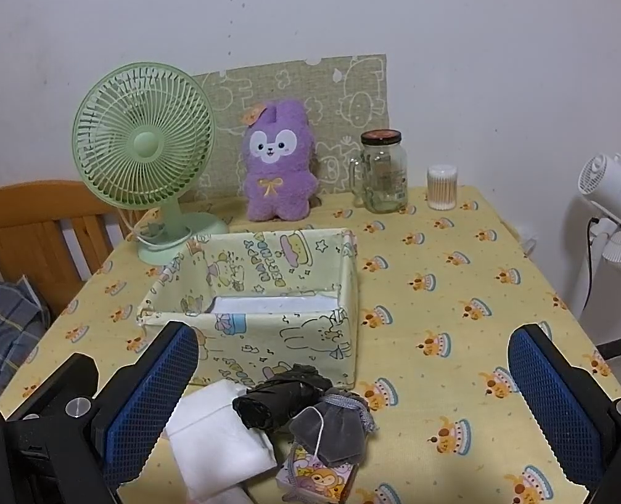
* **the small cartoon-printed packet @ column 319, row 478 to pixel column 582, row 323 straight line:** 1088 millimetres
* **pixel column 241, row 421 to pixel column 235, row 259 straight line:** 227 millimetres
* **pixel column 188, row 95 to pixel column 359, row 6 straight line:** 368 millimetres
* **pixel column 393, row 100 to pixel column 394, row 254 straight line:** 327 millimetres
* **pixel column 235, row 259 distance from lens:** 452 millimetres
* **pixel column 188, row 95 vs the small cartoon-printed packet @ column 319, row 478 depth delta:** 239 millimetres
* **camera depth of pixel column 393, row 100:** 681 millimetres
